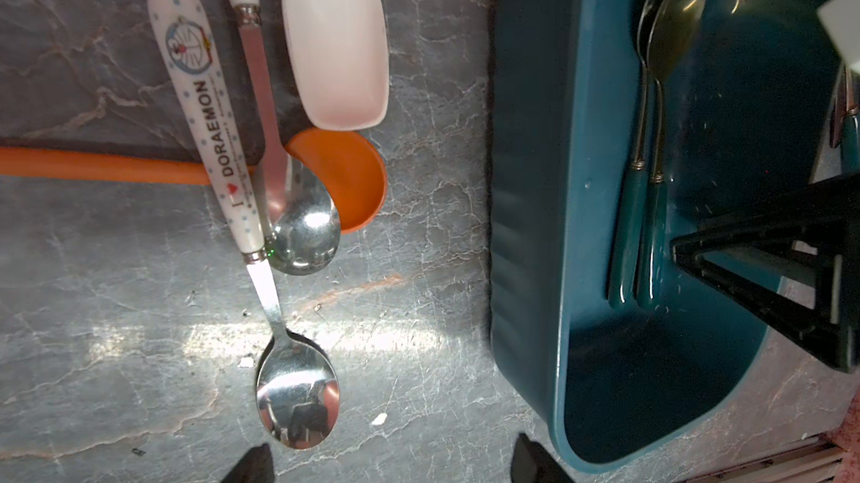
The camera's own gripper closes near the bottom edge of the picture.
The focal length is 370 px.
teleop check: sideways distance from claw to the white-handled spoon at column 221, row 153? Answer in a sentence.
The side offset from the fingertips to the white-handled spoon at column 221, row 153 works out to 5.8 cm to the left.
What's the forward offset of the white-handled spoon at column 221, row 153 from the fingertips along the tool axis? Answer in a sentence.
The remaining forward travel before the fingers are even with the white-handled spoon at column 221, row 153 is 6.2 cm.
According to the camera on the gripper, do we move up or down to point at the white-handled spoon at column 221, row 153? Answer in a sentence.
In the camera picture, the jaws need to travel toward the white-handled spoon at column 221, row 153 by going up.
